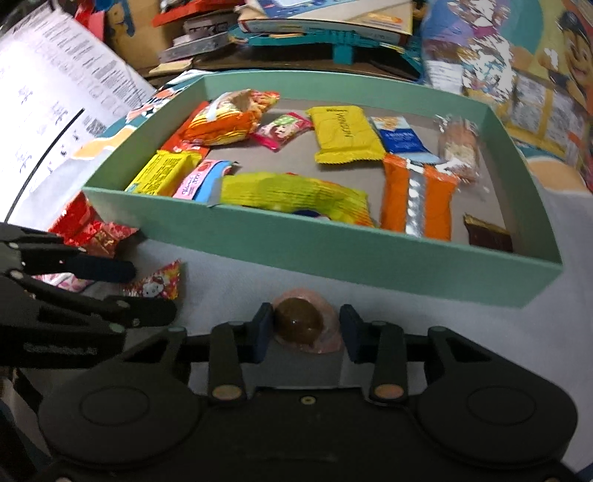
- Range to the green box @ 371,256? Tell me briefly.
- Close to 15.3 cm.
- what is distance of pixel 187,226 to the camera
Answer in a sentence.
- Its depth is about 17.8 cm.
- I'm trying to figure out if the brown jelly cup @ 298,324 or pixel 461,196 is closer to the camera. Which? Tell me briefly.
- Going with the brown jelly cup @ 298,324.
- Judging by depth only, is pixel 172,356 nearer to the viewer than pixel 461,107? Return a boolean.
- True
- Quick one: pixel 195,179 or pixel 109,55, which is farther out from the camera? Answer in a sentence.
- Pixel 109,55 is the more distant one.
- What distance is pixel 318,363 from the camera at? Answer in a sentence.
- I'd say 15.0 cm.
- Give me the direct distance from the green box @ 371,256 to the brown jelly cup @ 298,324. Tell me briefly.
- 5.6 cm or so.
